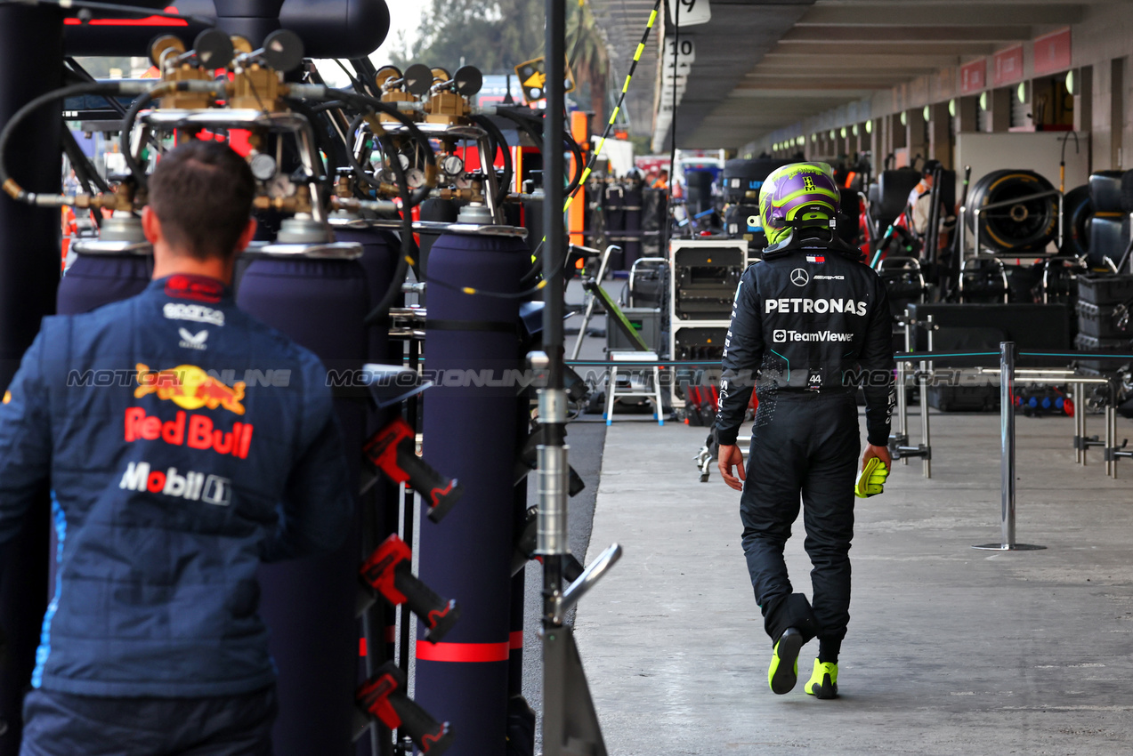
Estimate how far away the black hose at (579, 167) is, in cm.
818.7
